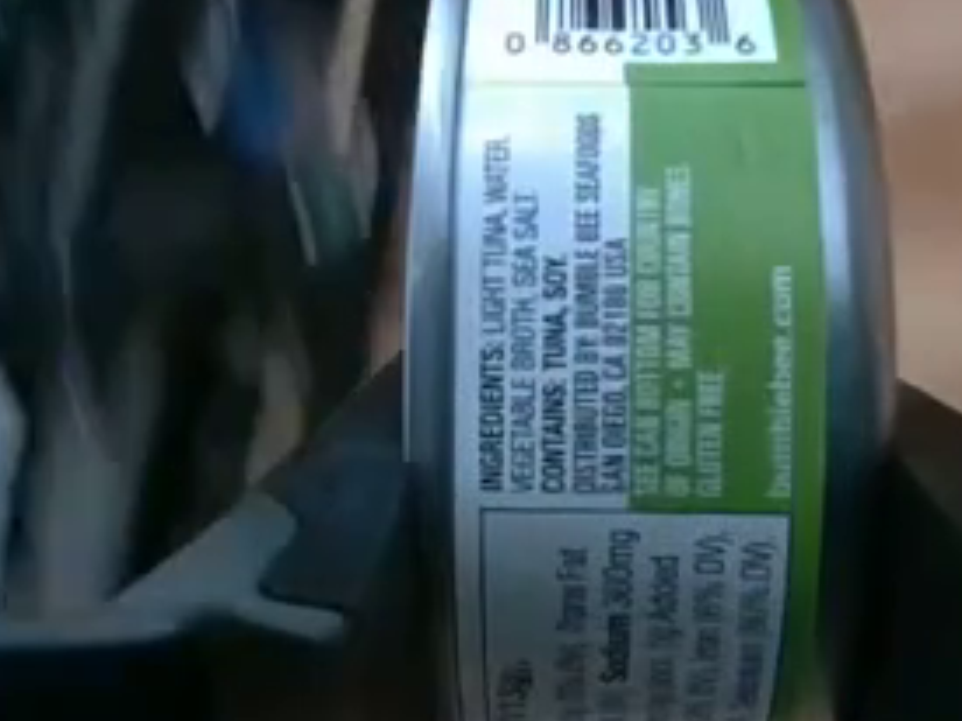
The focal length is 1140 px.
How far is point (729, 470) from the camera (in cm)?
7.8
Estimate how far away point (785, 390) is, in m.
0.078
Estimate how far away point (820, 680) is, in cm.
8.3
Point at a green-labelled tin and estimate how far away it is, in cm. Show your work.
Position in the image: (645, 323)
Edges: (407, 346), (886, 346)
Size in pixels = 886 - 407 = 479 px
True size ≈ 3.4 cm
Distance from the camera = focal length · true size / size in pixels = 1140 · 3.4 / 479 = 8.1 cm
